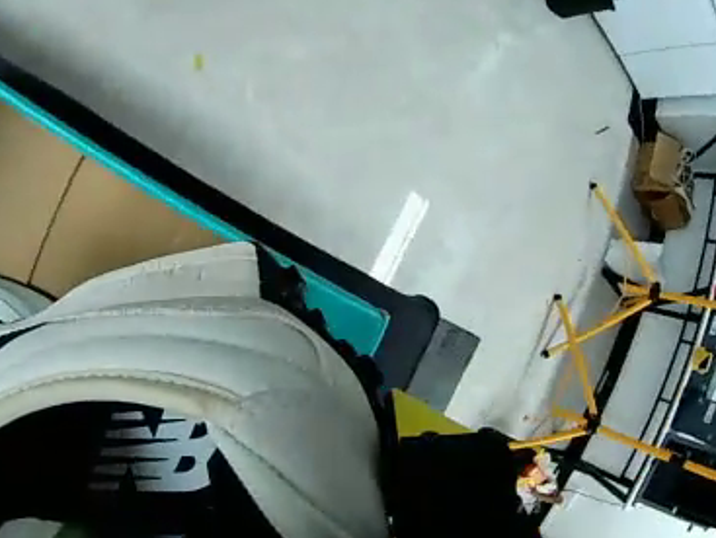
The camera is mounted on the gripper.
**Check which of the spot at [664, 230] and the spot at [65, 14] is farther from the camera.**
My answer is the spot at [664, 230].

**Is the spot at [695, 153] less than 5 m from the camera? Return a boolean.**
True

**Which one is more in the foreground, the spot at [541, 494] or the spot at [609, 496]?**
The spot at [541, 494] is closer to the camera.

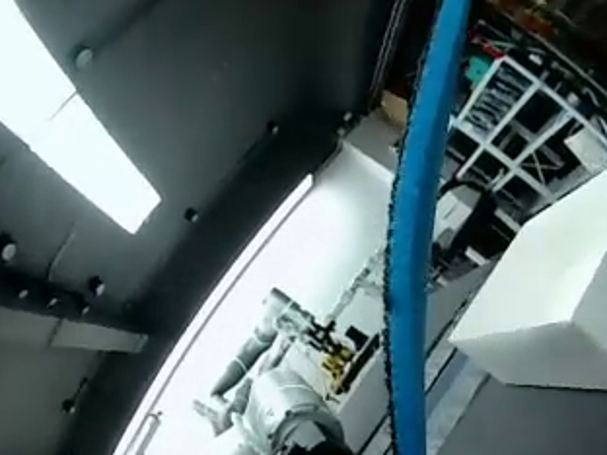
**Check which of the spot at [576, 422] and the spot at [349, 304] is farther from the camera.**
My answer is the spot at [349, 304].

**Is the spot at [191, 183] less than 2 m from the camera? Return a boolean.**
False

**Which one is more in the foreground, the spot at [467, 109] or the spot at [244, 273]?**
The spot at [467, 109] is closer to the camera.

